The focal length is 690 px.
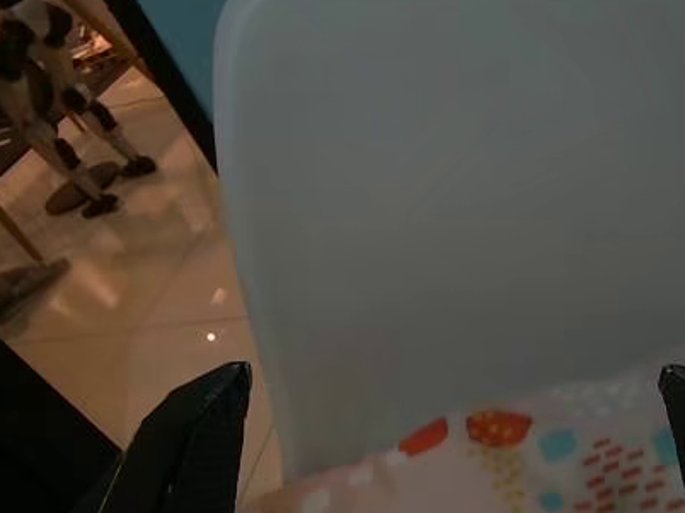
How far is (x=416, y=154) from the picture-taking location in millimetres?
391

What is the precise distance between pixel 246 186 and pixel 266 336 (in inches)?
3.85

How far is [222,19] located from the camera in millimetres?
407

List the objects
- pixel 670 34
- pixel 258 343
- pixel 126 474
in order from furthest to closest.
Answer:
pixel 258 343 > pixel 670 34 > pixel 126 474

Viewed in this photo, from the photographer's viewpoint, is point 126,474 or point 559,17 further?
point 559,17

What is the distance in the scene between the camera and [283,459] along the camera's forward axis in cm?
48.0

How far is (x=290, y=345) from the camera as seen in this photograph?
17.69 inches

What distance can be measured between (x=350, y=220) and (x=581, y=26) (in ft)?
0.540

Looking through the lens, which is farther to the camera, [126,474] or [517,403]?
[517,403]

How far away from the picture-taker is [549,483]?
302 mm

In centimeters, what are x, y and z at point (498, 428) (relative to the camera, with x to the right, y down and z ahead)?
(7.9, 8.7, 34.1)

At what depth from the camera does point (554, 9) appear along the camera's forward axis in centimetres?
34.7

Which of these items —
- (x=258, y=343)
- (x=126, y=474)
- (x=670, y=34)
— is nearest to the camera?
(x=126, y=474)

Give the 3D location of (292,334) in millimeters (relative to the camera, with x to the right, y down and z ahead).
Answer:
(-32, 51, 447)

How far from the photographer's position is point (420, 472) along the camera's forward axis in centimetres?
33.9

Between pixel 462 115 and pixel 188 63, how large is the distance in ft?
0.666

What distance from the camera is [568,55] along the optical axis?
35.0cm

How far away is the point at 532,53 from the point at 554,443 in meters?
0.198

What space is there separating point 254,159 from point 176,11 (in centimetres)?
12.0

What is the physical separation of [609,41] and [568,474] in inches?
8.36

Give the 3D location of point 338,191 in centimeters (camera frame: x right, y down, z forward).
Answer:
(-0.2, -3.8, 41.1)

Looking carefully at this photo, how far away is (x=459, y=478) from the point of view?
325mm

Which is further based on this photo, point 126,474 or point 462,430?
point 462,430
